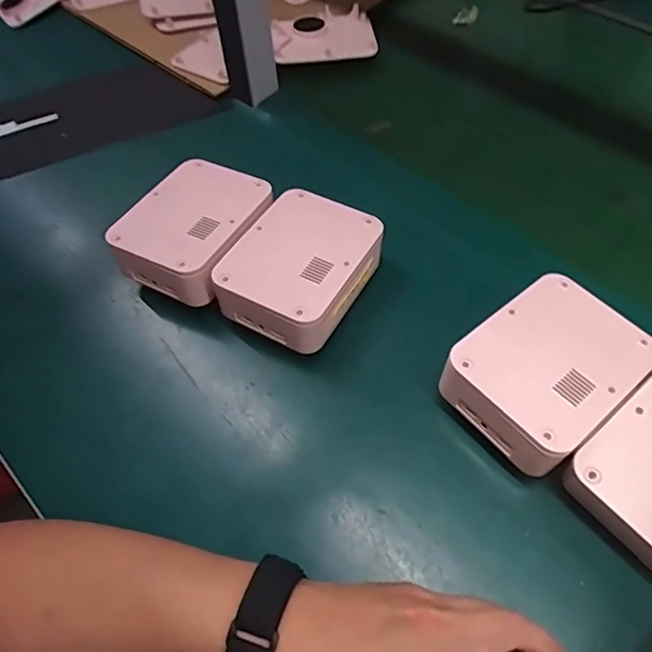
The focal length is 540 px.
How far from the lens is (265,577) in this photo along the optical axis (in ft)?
0.985

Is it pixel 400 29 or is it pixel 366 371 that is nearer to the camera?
pixel 366 371

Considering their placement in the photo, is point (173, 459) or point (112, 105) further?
point (112, 105)

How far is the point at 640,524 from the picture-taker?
0.319m

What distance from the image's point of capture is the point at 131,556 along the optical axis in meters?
0.326

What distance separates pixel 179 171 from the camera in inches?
19.84

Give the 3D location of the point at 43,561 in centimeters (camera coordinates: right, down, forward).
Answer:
(-16.8, 14.0, 31.9)

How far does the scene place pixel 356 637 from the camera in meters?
0.272

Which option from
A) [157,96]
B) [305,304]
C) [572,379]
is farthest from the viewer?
[157,96]

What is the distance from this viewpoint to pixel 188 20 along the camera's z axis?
714 millimetres

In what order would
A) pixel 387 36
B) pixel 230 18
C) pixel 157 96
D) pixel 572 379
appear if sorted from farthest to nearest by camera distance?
pixel 157 96 > pixel 387 36 > pixel 230 18 > pixel 572 379

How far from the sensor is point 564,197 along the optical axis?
0.723 m

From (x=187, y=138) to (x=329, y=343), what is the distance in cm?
34.2

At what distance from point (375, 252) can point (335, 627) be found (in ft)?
0.912

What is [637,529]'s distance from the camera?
31.9cm

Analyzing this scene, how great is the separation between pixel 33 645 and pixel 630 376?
399 millimetres

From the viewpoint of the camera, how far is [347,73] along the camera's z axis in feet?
2.095

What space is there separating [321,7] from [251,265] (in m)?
0.446

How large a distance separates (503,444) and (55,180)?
21.47 inches

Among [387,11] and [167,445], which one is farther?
[387,11]

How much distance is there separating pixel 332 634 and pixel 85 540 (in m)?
0.164

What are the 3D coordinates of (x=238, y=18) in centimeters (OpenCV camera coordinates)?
(-8.6, -30.3, 53.1)

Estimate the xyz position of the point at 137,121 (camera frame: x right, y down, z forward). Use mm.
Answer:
(-283, -307, 805)
